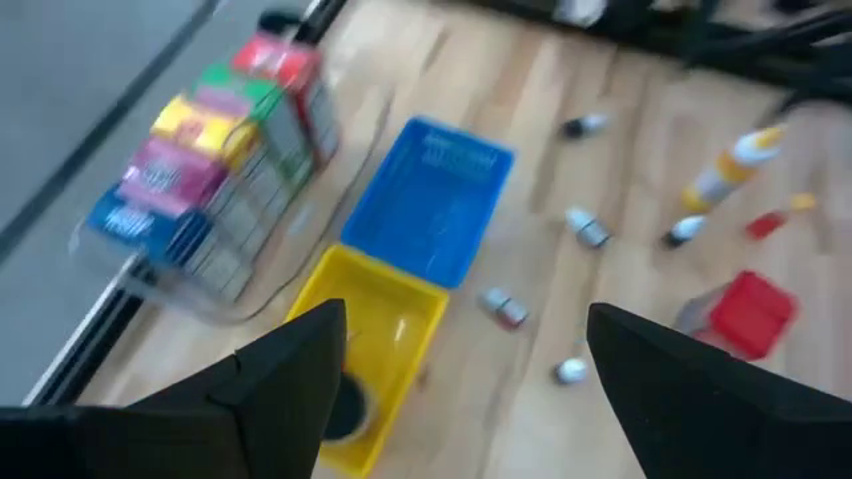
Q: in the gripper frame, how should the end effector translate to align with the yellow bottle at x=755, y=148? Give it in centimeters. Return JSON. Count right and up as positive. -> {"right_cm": 27.5, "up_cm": 0.7}
